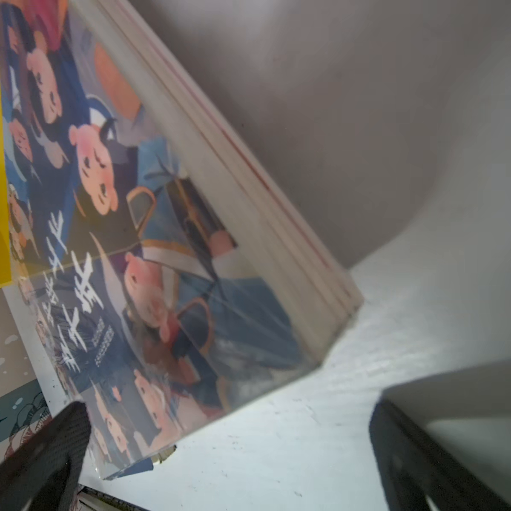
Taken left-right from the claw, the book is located 0.4 inches left.
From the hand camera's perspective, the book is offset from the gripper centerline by 1.7 inches up.
